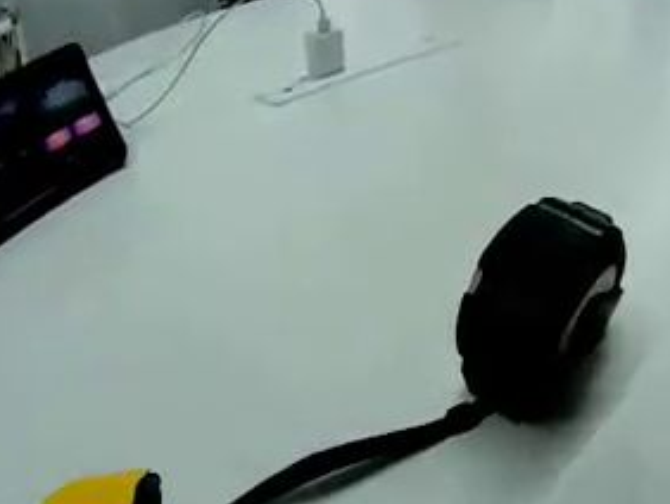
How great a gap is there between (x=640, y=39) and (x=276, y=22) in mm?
643

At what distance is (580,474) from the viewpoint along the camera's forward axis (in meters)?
0.19

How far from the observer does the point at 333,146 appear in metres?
0.44

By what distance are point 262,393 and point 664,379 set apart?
208 mm

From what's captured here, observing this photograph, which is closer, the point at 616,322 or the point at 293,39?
the point at 616,322

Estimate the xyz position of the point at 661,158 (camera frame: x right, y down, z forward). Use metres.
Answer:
(0.284, -0.086, 0.370)

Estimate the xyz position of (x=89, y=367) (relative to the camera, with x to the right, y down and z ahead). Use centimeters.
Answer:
(-15.6, 6.8, 28.0)

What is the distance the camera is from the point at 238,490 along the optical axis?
0.21m

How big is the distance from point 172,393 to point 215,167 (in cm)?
23.7

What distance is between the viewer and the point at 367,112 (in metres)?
0.49

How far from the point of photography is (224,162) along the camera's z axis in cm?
44.6

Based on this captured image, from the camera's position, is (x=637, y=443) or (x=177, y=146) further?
(x=177, y=146)

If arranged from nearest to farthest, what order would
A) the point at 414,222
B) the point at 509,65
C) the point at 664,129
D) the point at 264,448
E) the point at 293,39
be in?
the point at 264,448 < the point at 414,222 < the point at 664,129 < the point at 509,65 < the point at 293,39

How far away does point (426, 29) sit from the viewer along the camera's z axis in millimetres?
728

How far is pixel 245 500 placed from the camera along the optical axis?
0.19 m

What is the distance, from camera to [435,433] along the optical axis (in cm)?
20.7

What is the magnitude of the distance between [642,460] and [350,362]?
0.15 metres
